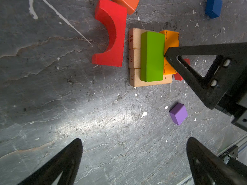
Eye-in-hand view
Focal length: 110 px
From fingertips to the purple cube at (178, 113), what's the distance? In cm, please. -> 14.3
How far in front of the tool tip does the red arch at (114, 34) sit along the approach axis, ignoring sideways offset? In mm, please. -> 68
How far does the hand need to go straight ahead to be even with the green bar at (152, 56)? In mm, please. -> 81
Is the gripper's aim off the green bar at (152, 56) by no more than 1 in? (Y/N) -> N
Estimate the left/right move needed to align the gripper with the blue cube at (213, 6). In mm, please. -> 159 right
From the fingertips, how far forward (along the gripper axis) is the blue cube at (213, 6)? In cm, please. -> 19.0
